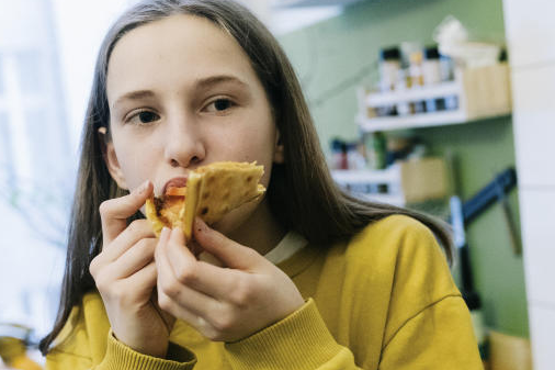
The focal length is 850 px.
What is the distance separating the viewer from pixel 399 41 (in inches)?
83.9

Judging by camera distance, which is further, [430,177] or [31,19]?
[31,19]

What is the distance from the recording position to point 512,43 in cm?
178

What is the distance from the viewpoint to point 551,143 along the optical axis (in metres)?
1.71

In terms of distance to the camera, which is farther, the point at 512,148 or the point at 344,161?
the point at 344,161

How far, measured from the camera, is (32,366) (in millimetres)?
2193

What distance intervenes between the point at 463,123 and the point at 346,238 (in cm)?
103

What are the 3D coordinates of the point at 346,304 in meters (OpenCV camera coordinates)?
(0.08, 0.14, 0.95)

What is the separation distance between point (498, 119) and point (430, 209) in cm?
34

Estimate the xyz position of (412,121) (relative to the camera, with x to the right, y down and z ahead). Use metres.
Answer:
(0.30, -0.14, 1.93)

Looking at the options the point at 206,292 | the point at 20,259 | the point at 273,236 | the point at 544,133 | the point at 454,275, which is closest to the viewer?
the point at 206,292

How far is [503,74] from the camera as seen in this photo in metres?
1.80

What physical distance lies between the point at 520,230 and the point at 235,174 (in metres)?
1.20

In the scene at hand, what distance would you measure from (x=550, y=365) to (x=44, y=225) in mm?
1453

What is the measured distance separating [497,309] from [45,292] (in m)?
1.30

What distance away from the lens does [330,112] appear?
2529 millimetres

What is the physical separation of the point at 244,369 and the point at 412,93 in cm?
123

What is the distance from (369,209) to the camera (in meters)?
1.04

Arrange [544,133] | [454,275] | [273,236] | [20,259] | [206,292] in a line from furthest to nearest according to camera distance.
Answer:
[20,259] → [454,275] → [544,133] → [273,236] → [206,292]

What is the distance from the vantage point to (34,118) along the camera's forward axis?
2506 mm

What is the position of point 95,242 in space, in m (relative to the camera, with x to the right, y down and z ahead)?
(-0.22, 0.07, 1.03)

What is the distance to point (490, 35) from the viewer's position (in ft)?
6.01

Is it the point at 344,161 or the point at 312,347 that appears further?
the point at 344,161
